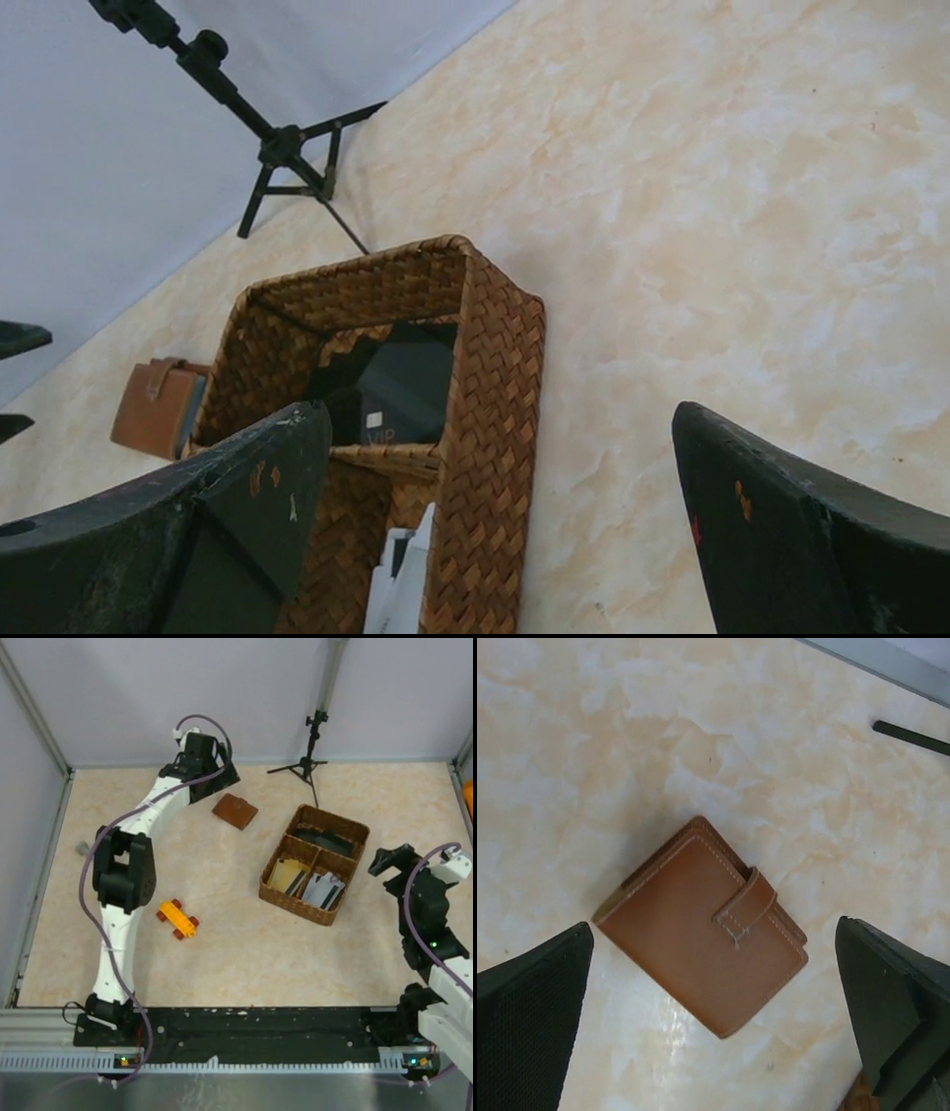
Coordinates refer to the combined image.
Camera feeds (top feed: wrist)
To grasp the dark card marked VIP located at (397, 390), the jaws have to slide left.
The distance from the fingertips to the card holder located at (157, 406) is 44 centimetres.
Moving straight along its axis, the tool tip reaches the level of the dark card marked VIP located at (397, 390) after 13 centimetres.
